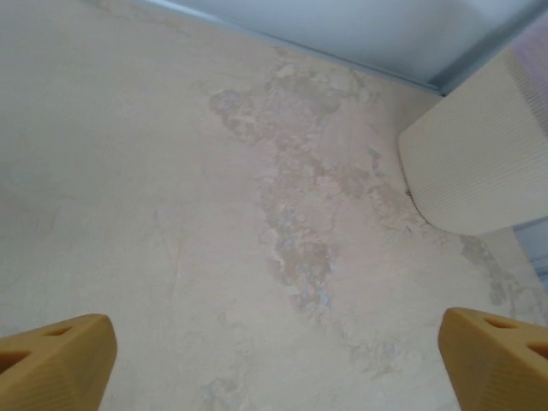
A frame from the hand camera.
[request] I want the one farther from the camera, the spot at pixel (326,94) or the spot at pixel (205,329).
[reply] The spot at pixel (326,94)
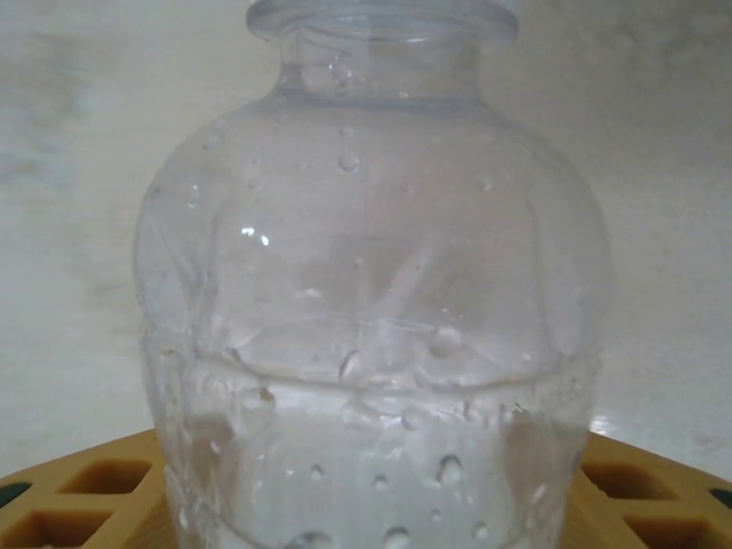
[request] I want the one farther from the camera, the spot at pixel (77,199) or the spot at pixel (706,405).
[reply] The spot at pixel (77,199)
